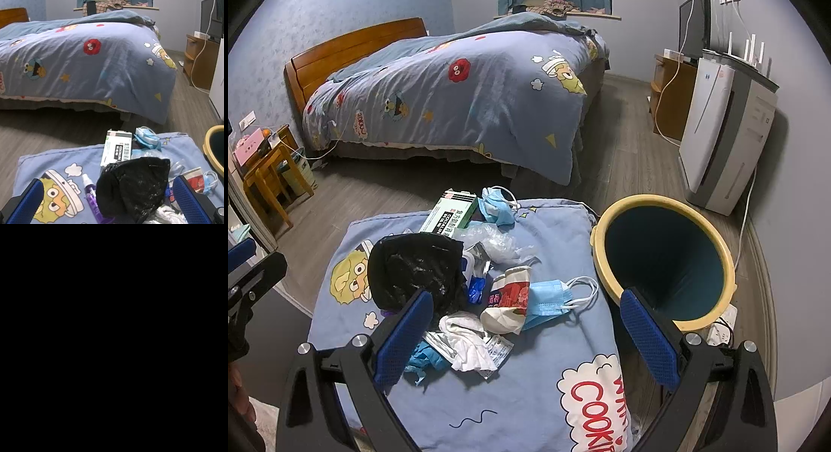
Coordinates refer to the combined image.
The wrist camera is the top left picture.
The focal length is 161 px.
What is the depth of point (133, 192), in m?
0.274
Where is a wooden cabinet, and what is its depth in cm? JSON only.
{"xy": [200, 64], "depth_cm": 122.5}
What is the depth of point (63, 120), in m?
0.951
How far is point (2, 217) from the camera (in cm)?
6.4
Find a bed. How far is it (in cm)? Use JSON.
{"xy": [62, 66], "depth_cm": 66.0}
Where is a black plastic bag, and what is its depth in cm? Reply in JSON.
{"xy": [132, 189], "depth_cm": 27.4}
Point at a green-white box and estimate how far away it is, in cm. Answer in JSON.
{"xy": [117, 148], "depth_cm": 42.1}
